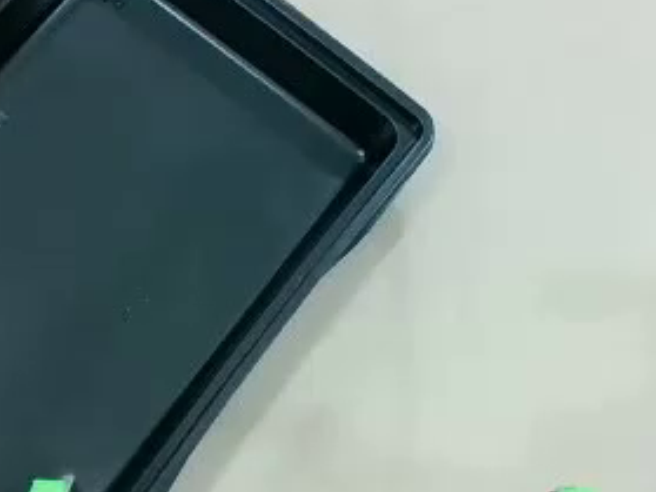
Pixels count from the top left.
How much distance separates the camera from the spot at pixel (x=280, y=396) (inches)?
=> 10.2
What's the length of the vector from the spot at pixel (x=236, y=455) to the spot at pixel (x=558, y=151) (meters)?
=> 0.154
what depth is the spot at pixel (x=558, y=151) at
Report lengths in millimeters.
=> 294
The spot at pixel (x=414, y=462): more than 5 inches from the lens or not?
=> Yes
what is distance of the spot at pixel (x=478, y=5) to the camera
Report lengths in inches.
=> 11.8
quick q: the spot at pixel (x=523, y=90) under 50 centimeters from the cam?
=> Yes
